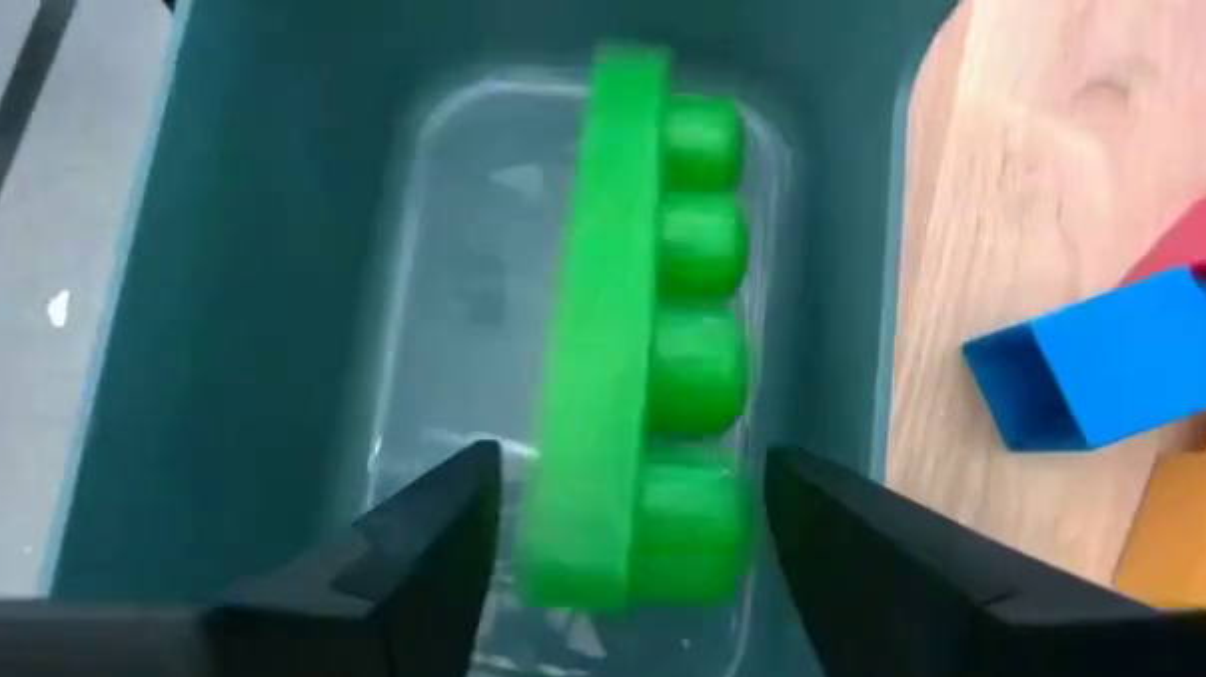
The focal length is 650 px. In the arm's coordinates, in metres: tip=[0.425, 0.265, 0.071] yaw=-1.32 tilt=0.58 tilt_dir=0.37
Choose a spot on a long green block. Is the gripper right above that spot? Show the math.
Long green block: at (635, 360)
Spot straight below the gripper: (640, 478)
Gap right in the picture ≈ 0.000 m
Gap up in the picture ≈ 0.021 m
Picture right, in the arm's axes = (cos(yaw), sin(yaw)) = (cos(-1.32), sin(-1.32)) = (0.248, -0.969)
Picture up, in the arm's axes = (-sin(yaw), cos(yaw)) = (0.969, 0.248)
Move = gap right × picture right + gap up × picture up = 0.000 × (0.248, -0.969) + 0.021 × (0.969, 0.248) = (0.020, 0.005) m
New position = tip + move = (0.425, 0.265) + (0.020, 0.005) = (0.445, 0.270) m
Length of the move = √(0.020² + 0.005²) = 0.021 m
Lined up (within 0.02 m)? 0.021 ≥ 0.02, so no
